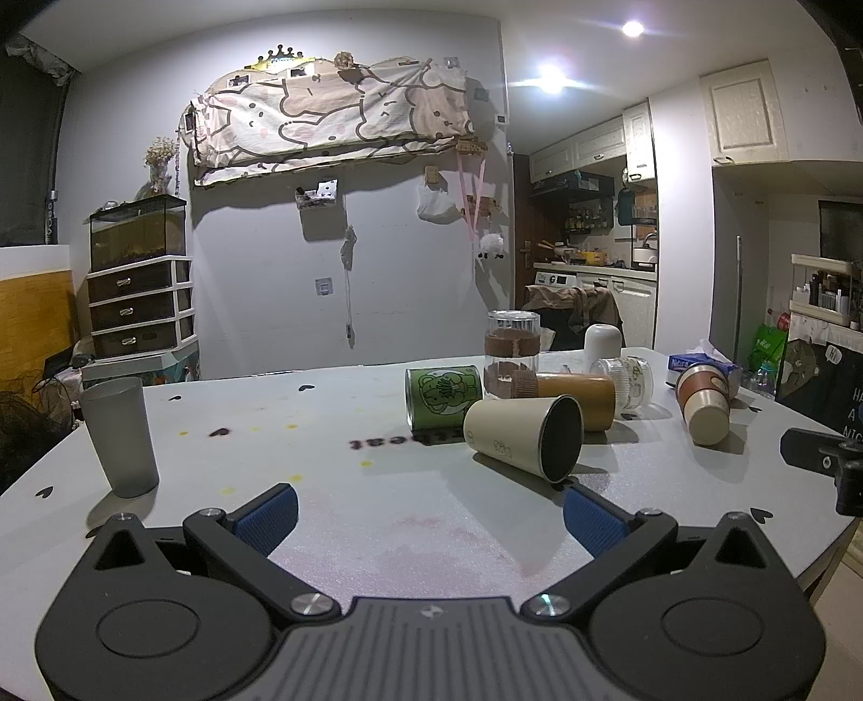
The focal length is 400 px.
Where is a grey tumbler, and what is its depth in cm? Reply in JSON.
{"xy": [115, 412], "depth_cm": 29.7}
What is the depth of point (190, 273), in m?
1.146
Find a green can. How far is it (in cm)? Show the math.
Location: (438, 395)
Edges: (406, 401), (482, 396)
Apparent size = √((482 − 406)² + (401 − 396)²) = 76 px
Physical size ≈ 8.6 cm
Depth = focal length × physical size ÷ apparent size = 400 × 8.6 ÷ 76 = 45.3 cm
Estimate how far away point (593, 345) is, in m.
0.587
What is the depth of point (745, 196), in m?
1.381
